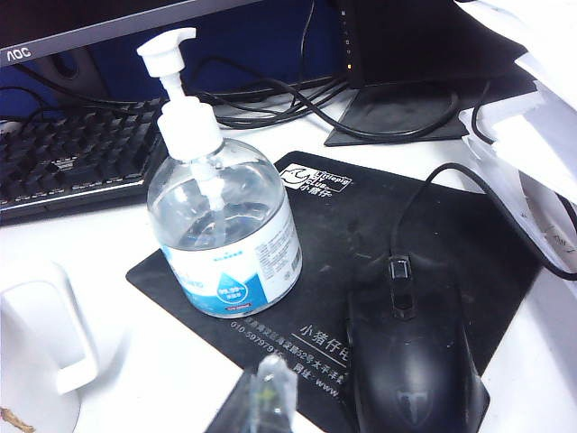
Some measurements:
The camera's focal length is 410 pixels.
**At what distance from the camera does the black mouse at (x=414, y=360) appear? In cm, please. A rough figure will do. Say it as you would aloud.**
eighteen centimetres

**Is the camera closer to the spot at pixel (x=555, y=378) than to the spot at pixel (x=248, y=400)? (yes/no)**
no

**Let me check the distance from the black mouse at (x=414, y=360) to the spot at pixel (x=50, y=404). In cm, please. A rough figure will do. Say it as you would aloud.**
eighteen centimetres

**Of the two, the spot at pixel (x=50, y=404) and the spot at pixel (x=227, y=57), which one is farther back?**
the spot at pixel (x=227, y=57)

